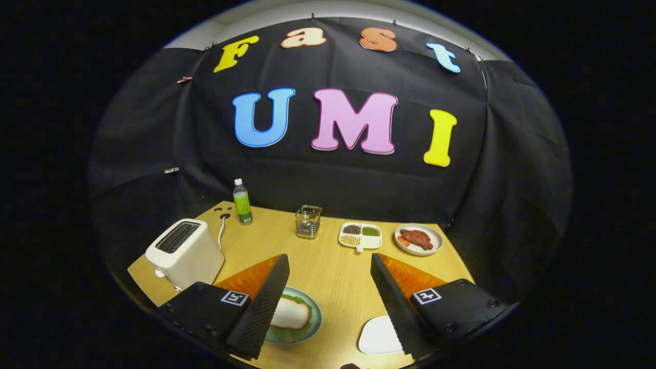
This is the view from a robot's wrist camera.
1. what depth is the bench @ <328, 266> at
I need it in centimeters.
I'd say 43.5 cm.
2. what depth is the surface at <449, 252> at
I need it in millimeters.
453 mm from the camera.
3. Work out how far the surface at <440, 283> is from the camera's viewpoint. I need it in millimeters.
It's roughly 80 mm from the lens.
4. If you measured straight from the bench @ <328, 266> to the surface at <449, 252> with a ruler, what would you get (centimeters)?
I get 43.0 cm.
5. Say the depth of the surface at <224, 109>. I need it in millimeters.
618 mm, roughly.
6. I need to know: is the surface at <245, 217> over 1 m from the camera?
No
